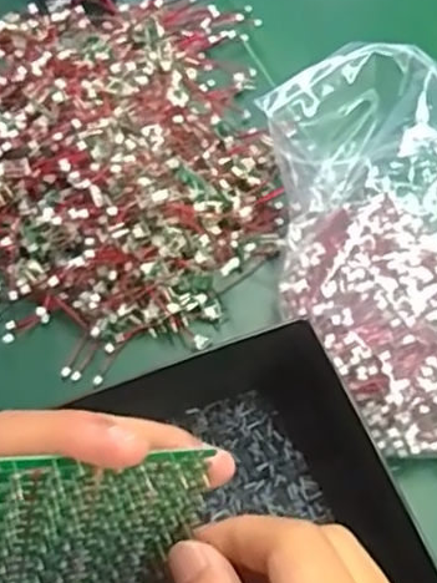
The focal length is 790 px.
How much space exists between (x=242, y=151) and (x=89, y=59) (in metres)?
0.107

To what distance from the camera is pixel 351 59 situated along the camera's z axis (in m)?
0.437

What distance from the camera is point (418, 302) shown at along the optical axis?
1.302 feet

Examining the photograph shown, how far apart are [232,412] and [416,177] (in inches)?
5.99

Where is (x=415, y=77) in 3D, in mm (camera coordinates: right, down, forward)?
(107, -114, 438)

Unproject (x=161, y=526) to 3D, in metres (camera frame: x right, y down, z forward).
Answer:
(-0.018, 0.074, 0.240)

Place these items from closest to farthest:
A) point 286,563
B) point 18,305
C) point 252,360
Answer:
point 286,563 < point 252,360 < point 18,305

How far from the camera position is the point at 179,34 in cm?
54.2

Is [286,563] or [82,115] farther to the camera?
[82,115]

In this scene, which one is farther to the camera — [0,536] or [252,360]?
[252,360]

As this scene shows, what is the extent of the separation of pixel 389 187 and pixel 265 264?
0.100 metres

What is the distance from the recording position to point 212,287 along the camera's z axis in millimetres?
458

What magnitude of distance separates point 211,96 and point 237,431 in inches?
9.39

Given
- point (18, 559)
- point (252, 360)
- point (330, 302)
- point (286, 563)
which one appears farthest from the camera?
point (330, 302)

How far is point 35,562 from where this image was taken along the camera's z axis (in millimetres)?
230

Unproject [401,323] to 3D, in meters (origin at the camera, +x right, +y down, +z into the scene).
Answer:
(0.092, 0.016, 0.393)

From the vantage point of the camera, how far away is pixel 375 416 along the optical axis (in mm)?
397

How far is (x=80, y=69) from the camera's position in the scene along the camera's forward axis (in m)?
0.487

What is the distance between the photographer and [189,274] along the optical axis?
1.490 feet

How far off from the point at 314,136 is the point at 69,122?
0.464 feet

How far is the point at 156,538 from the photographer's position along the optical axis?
242 mm

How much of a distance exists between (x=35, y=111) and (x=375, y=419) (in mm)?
260

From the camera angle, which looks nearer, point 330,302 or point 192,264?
point 330,302
